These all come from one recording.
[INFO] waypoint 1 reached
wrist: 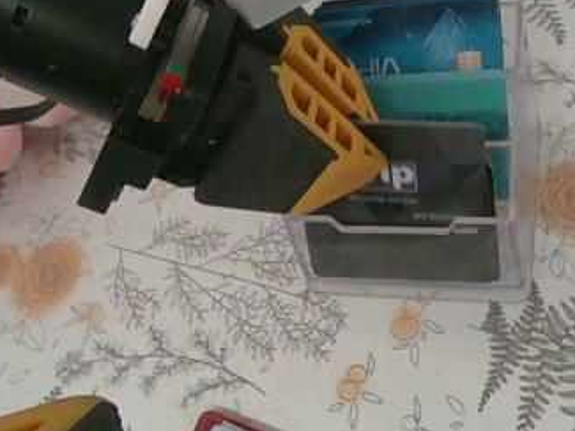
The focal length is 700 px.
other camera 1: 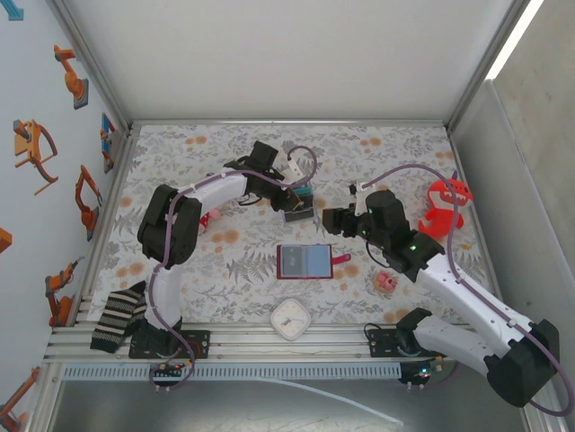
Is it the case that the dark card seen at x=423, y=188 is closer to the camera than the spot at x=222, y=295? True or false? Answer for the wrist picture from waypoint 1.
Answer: True.
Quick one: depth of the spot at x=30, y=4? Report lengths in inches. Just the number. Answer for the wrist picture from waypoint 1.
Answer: 8.6
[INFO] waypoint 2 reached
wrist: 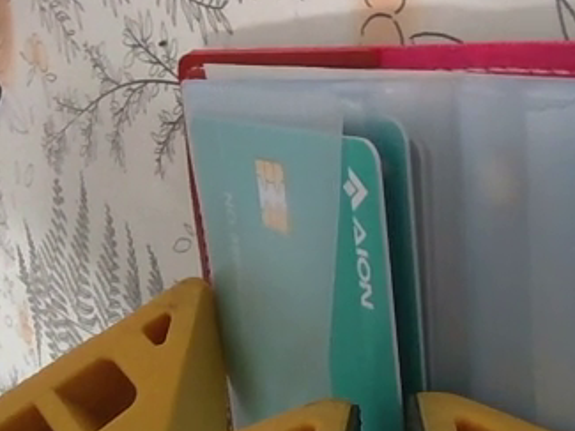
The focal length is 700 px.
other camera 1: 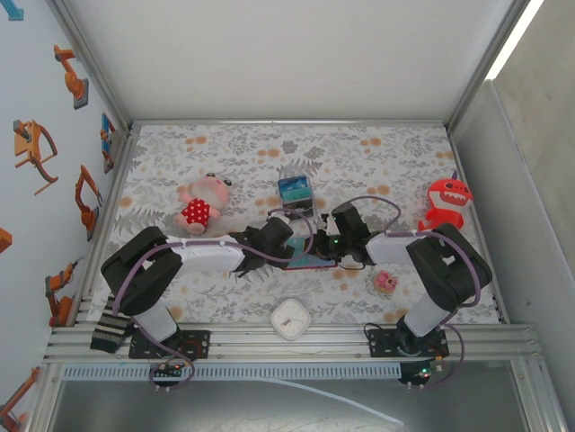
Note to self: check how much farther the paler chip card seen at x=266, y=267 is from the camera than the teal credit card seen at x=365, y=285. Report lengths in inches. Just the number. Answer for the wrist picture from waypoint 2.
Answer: 0.9
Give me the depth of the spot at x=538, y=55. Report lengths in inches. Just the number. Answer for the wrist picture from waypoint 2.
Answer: 3.0
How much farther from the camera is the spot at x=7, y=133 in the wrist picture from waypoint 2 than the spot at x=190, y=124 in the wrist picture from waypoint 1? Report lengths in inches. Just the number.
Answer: 1.7
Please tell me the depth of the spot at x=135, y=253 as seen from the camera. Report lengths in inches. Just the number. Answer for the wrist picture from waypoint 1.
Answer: 15.7
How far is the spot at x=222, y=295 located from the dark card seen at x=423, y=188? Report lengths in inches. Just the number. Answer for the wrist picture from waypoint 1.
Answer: 5.0
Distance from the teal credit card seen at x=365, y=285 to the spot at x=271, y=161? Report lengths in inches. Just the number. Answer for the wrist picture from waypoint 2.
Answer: 1.0
